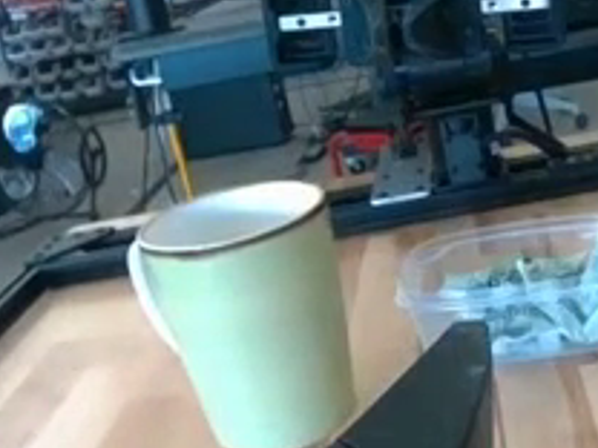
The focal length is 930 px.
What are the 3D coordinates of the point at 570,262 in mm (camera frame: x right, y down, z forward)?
(139, 20, 462)

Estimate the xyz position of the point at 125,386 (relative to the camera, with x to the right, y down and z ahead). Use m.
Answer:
(-0.090, 0.087, 0.529)

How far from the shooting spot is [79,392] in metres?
0.534

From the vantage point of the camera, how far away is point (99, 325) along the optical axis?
60.6 centimetres

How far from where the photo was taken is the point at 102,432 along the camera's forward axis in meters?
0.485

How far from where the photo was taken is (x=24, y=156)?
3.769m

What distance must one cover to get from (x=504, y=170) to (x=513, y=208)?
0.041 meters

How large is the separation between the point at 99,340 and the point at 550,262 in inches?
10.96

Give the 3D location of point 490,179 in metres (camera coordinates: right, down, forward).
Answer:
(0.144, -0.033, 0.684)

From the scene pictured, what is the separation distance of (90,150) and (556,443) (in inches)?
137.01

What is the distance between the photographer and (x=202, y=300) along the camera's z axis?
41.1 centimetres

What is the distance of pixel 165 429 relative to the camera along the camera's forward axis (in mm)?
475

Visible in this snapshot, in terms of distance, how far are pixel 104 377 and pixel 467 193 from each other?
284mm

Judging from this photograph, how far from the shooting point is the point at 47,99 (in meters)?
3.864

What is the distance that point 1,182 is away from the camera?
3807mm

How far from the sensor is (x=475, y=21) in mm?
552
